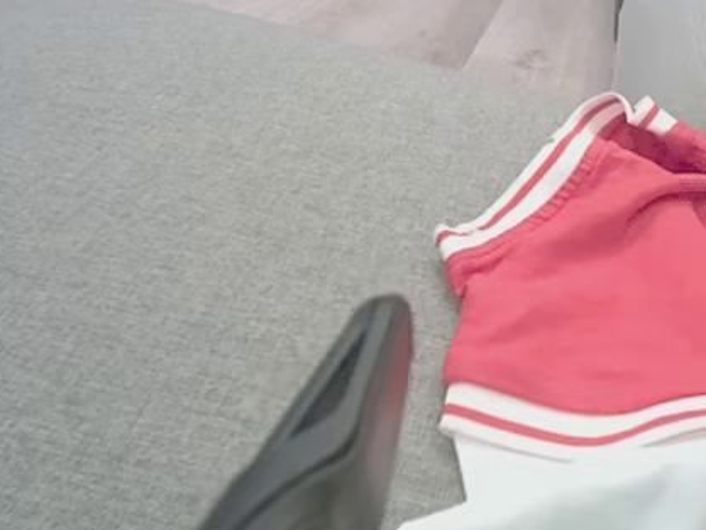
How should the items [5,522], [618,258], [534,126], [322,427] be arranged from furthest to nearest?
[534,126], [618,258], [5,522], [322,427]

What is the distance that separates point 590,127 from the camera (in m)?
0.331

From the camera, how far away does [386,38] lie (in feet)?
5.094

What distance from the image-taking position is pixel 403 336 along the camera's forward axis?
10.1 centimetres

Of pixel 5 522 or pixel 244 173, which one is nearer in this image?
pixel 5 522

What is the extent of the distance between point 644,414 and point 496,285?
0.217ft

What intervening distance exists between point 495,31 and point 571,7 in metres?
0.358

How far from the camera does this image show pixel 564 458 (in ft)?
0.712

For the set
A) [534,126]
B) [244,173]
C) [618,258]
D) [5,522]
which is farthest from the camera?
[534,126]

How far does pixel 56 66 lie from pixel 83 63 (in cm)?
1.2

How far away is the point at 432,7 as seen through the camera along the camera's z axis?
5.710 ft

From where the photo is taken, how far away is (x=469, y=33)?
1657 millimetres

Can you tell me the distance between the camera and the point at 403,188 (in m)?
0.330

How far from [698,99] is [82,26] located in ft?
1.533

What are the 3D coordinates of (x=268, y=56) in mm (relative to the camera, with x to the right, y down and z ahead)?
(-41, -106, 444)

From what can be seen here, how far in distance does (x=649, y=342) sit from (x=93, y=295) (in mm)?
165

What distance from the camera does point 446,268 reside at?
0.942ft

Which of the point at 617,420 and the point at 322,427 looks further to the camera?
the point at 617,420

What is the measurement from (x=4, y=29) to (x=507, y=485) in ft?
1.121

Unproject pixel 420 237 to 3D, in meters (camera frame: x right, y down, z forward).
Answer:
(0.025, -0.010, 0.302)

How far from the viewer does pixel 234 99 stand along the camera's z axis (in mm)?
388

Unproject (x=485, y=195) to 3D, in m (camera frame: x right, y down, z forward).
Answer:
(0.053, -0.028, 0.333)

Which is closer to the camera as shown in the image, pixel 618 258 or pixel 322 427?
pixel 322 427
